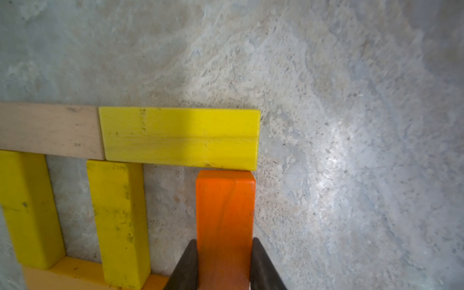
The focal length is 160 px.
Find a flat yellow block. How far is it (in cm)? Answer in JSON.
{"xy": [180, 136], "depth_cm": 8.7}
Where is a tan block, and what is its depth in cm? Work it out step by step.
Pixel: (48, 129)
Endpoints: (51, 154), (53, 104)
Size in pixels = √((53 - 51)² + (154 - 104)²) = 50 px
Real size ≈ 3.0 cm
Distance from the camera = focal length · real size / size in pixels = 160 · 3.0 / 50 = 9.6 cm
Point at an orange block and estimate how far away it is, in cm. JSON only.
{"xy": [224, 208], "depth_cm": 7.9}
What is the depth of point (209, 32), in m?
0.083
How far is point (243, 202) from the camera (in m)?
0.079
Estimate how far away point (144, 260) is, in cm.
11.6
